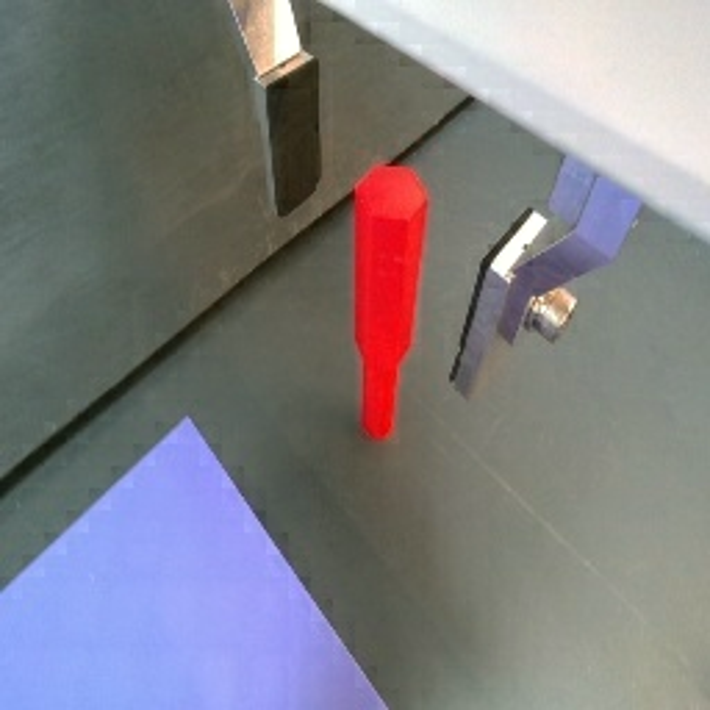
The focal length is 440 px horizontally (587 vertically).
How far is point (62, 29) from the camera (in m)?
0.200
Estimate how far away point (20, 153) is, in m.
0.192
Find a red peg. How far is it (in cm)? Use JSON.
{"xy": [389, 201], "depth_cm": 13.0}
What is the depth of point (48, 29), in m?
0.197
